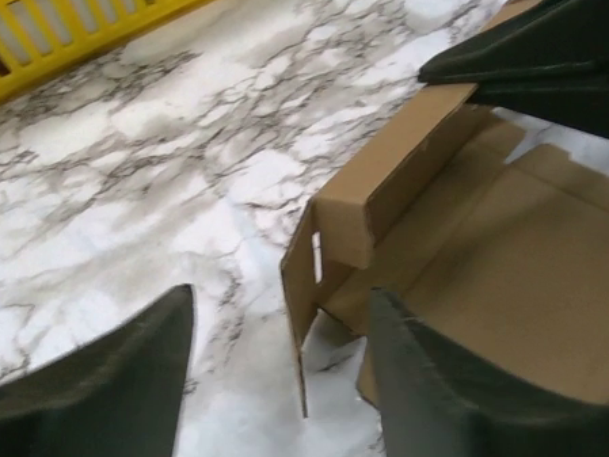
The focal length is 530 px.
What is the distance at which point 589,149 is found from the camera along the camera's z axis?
11.00 inches

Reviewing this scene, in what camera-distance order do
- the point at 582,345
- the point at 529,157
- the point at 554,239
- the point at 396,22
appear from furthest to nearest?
the point at 396,22
the point at 529,157
the point at 554,239
the point at 582,345

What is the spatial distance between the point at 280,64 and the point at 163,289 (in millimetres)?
167

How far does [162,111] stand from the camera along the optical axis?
0.327m

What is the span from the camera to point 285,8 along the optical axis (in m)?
0.373

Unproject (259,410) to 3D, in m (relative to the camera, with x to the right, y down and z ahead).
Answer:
(-0.019, 0.076, 0.222)

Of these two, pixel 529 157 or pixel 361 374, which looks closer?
pixel 361 374

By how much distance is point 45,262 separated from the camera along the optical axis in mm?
274

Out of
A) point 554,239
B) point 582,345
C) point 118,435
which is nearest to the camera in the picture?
point 118,435

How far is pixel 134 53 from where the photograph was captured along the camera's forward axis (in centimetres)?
36.2

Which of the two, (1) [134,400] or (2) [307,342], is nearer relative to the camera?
(1) [134,400]

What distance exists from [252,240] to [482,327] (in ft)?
0.381

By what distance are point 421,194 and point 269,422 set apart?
0.441 ft

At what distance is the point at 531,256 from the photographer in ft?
0.814

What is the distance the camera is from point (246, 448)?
214 millimetres

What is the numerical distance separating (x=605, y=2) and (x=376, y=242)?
5.54 inches

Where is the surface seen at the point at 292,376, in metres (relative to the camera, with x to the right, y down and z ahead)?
(-0.005, 0.064, 0.228)

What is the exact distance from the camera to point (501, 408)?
0.221ft

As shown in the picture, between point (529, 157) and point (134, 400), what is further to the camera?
point (529, 157)

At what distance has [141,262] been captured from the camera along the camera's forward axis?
0.268m

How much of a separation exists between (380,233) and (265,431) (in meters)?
0.102

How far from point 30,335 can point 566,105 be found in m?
0.246

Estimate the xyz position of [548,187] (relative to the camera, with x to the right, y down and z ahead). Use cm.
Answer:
(12.4, -2.1, 26.8)
